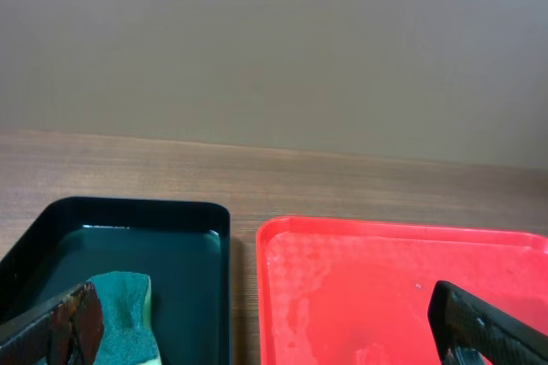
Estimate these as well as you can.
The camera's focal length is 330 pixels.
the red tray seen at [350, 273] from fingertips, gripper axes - Right: 3.5 inches, down: 6.6 inches, forward: 8.0 inches
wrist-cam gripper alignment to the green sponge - Left: 3.7 inches, down: 4.9 inches
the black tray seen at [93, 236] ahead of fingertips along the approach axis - 8.6 inches
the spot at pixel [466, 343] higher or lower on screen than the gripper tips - Lower
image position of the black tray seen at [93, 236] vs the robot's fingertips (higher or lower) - Higher
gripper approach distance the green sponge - 3.1 inches
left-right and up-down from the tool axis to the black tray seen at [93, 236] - Left: 7.2 inches, down: 5.2 inches
